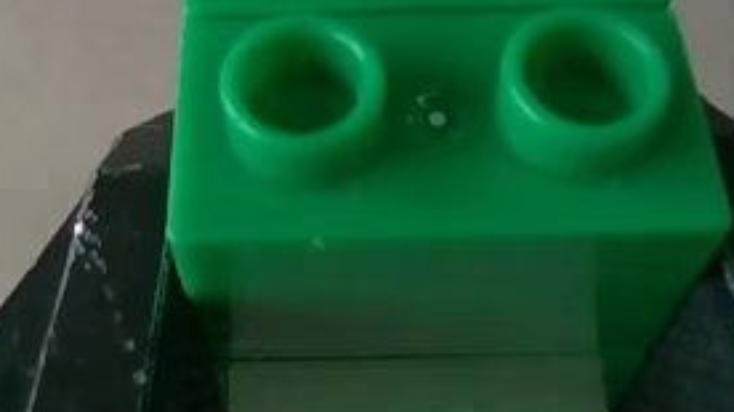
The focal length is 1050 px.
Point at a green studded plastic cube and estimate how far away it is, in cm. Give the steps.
Position in the image: (442, 142)
Edge pixels: (180, 94), (693, 87)
Apparent size = √((693 − 180)² + (94 − 87)²) = 513 px
True size ≈ 3.4 cm
Distance from the camera = focal length × true size ÷ apparent size = 1050 × 3.4 ÷ 513 = 7.0 cm
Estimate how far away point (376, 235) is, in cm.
6.3
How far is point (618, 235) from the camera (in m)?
0.063
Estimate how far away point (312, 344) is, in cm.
7.3
